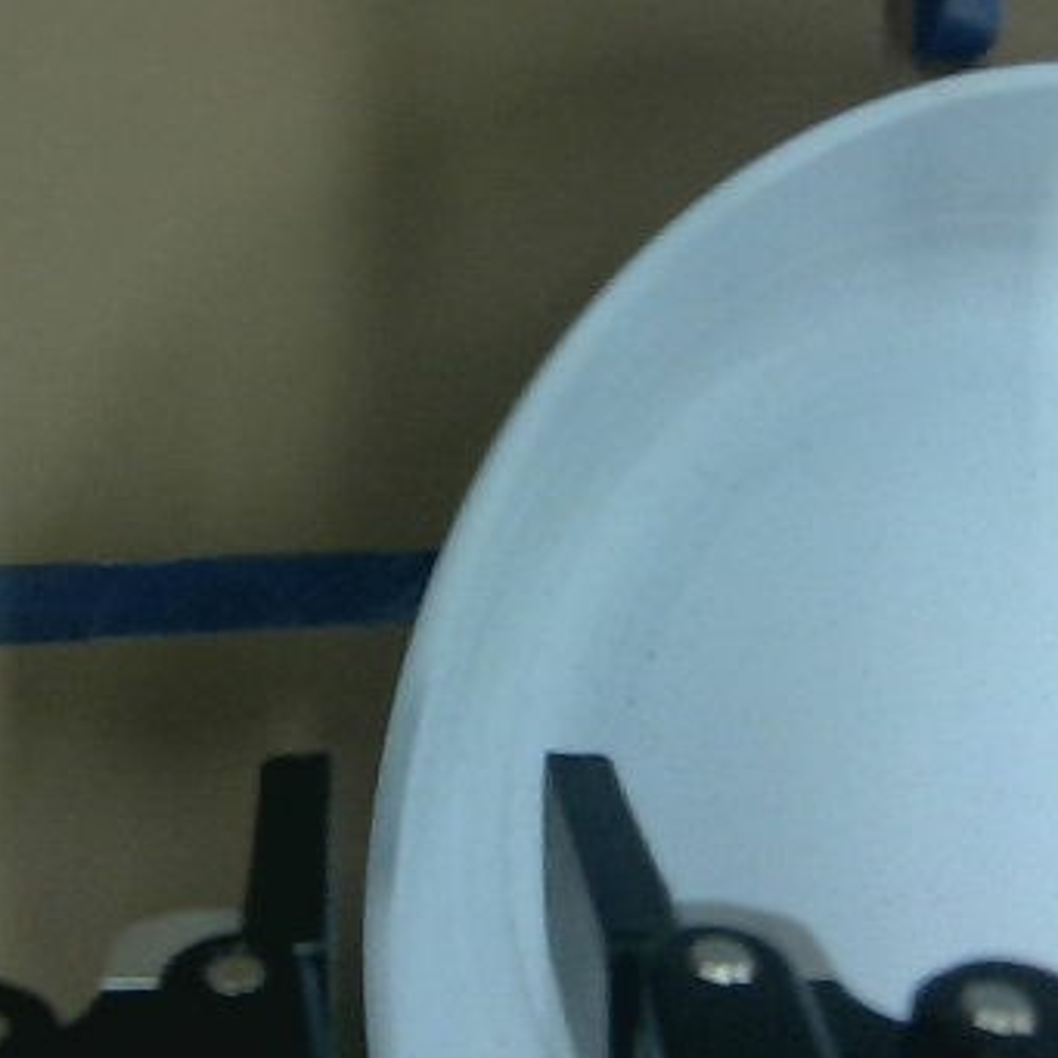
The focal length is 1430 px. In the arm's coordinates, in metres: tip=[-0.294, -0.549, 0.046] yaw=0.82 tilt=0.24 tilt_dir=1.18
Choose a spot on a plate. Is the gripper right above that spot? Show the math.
Plate: pixel (885, 525)
Where the gripper would land: (436, 842)
Error right in the picture: about 0.078 m
Error up in the picture: about 0.028 m
Picture right, in the arm's axes = (cos(yaw), sin(yaw)) = (cos(0.82), sin(0.82)) = (0.682, 0.731)
Picture up, in the arm's axes = (-sin(yaw), cos(yaw)) = (-0.731, 0.682)
Move = error right * picture right + error up * picture up = 0.078 * (0.682, 0.731) + 0.028 * (-0.731, 0.682) = (0.033, 0.076) m
Goal = tip + move = (-0.294, -0.549) + (0.033, 0.076) = (-0.261, -0.473) m
Distance to move = sqrt(0.033^2 + 0.076^2) = 0.083 m
Lined up (within 0.02 m)? 0.083 >= 0.02, so no
